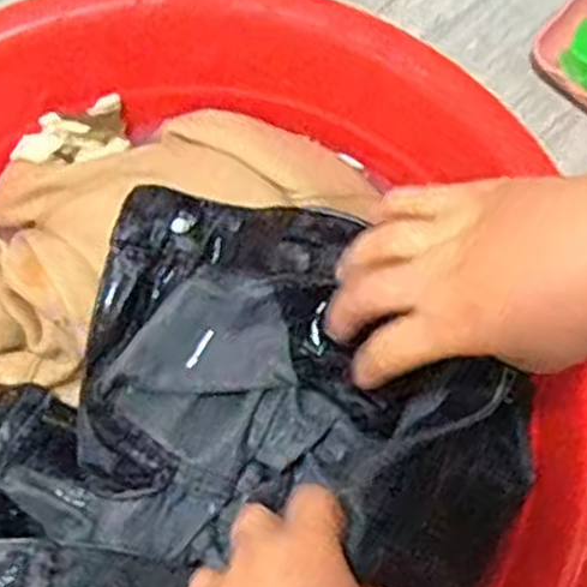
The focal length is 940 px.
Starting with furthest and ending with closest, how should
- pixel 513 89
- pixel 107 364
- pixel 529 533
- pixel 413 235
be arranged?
pixel 513 89, pixel 107 364, pixel 529 533, pixel 413 235

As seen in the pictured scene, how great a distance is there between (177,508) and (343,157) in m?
0.25

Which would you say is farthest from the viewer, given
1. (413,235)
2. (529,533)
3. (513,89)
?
(513,89)

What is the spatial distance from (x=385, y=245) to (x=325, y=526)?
0.13m

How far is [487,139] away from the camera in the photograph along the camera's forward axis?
1.710 ft

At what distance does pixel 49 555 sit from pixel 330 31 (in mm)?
319

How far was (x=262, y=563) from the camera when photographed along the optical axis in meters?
0.36

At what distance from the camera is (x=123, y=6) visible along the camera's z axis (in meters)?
0.55

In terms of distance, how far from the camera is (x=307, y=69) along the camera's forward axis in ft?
1.82

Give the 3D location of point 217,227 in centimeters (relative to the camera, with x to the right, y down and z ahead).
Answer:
(-4.2, -3.6, 53.0)

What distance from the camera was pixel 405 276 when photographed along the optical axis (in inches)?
15.95

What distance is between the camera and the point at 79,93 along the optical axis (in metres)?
0.58

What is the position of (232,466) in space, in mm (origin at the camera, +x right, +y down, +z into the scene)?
(-33, 94, 503)

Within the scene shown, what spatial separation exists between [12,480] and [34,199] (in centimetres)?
16.8

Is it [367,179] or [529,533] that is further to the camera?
[367,179]

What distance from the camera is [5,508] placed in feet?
1.71

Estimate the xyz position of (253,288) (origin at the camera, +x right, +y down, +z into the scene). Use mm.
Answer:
(-21, -2, 498)

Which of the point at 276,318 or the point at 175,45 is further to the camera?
the point at 175,45

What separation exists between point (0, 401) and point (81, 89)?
193mm

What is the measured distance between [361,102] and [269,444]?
206 mm

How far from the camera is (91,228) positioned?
0.53 meters

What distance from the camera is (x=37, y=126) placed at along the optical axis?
58.9cm

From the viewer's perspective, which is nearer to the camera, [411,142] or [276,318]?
[276,318]
